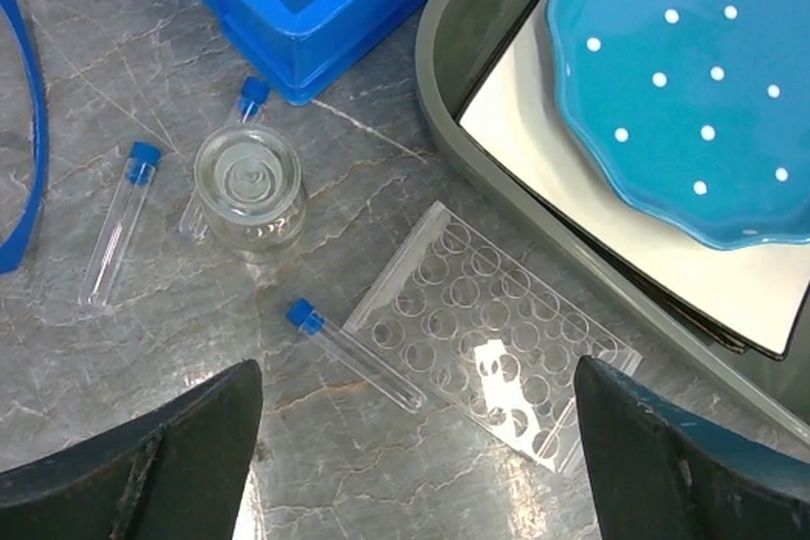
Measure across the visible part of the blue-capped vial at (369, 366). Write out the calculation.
Actual span ~ 8.5 cm
Endpoints: (290, 306), (422, 406)
Span in the image = sqrt((422 - 290)**2 + (406 - 306)**2) = 166 px
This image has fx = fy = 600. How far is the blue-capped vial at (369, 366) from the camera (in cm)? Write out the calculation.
Distance from the camera = focal length * actual span / span in the image = 600 * 8.5 / 166 = 30.7 cm
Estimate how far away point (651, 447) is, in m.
0.098
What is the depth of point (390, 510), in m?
0.309
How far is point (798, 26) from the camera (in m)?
0.316
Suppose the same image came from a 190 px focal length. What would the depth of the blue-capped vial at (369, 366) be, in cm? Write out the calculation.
Distance from the camera = focal length * actual span / span in the image = 190 * 8.5 / 166 = 9.7 cm
